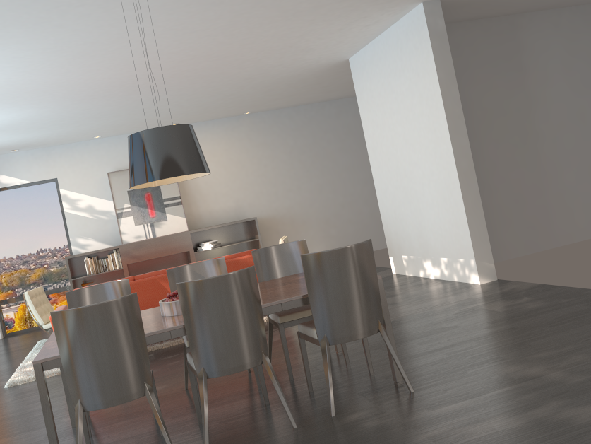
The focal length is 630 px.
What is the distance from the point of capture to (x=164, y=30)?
593cm

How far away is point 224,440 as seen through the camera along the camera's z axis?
3.70m

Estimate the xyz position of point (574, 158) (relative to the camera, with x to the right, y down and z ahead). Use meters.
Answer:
(3.77, -0.87, 8.54)

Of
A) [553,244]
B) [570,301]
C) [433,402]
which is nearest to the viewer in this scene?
[433,402]

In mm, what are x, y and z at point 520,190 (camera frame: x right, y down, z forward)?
(2957, -415, 8299)

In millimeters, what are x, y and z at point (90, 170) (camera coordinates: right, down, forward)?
(-3738, -944, 11273)

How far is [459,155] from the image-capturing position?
6890mm

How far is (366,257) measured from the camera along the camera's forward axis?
3.85m

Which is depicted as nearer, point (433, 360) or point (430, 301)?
point (433, 360)

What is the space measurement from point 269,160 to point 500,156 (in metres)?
5.10

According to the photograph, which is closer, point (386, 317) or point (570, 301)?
point (386, 317)

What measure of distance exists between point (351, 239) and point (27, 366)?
275 inches

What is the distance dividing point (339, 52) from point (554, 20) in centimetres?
294

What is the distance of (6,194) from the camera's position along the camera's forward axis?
1094 centimetres

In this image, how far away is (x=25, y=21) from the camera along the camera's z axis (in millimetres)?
4948

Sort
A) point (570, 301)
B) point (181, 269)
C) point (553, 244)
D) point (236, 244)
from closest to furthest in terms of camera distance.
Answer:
point (181, 269) < point (570, 301) < point (553, 244) < point (236, 244)

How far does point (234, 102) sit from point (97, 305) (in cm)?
763

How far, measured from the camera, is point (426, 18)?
6.82m

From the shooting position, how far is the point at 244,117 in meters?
12.1

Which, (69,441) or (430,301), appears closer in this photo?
(69,441)

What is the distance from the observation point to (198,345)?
3616 millimetres

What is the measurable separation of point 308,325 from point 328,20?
390cm

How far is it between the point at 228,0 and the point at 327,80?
5.03 meters
